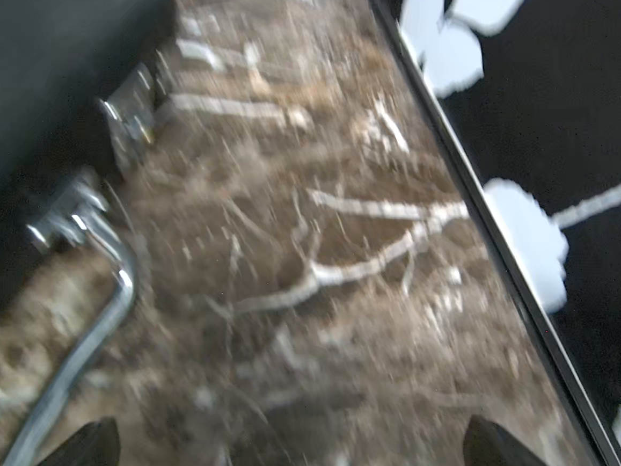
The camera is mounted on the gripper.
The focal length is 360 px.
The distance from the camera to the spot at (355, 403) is 167 millimeters.
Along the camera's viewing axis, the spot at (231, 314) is 164 millimeters out.
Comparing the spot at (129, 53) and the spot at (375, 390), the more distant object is the spot at (375, 390).
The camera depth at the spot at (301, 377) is 164 millimeters.
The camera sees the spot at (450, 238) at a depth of 232 millimeters.
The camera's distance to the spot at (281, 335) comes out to 168 millimeters.
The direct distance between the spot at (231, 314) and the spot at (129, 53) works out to 109 millimeters.
